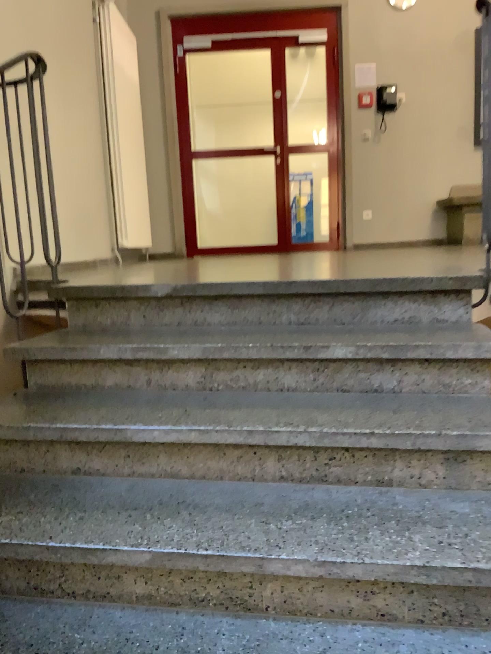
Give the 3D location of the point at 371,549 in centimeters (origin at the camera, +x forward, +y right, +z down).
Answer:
(116, 27, 49)

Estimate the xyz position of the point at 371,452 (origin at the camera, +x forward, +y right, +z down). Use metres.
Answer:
(1.42, 0.33, 0.34)

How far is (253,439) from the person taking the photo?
1.45m

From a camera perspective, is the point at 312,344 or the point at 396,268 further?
the point at 396,268

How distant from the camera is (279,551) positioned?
118cm

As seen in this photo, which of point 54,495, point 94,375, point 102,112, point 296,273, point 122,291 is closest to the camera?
point 54,495

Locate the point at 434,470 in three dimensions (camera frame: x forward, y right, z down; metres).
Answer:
(1.39, 0.48, 0.38)

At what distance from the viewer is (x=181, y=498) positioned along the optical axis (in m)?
1.41

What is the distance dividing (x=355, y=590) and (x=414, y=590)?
0.12 m

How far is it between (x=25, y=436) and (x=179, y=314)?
675 mm

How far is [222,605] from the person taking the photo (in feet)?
4.08

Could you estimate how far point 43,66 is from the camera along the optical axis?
2238 mm

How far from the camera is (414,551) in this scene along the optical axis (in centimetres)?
114

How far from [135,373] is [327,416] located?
0.71 metres

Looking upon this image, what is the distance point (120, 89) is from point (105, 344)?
11.1 ft

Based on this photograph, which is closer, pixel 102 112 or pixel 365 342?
pixel 365 342

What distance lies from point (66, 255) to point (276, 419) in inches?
99.7

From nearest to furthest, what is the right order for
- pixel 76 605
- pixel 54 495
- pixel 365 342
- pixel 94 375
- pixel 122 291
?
pixel 76 605
pixel 54 495
pixel 365 342
pixel 94 375
pixel 122 291

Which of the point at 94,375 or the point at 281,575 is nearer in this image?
the point at 281,575

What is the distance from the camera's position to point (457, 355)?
1.60 metres

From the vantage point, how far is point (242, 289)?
2127 mm

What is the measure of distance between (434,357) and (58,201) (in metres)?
2.65

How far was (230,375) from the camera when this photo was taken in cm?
179
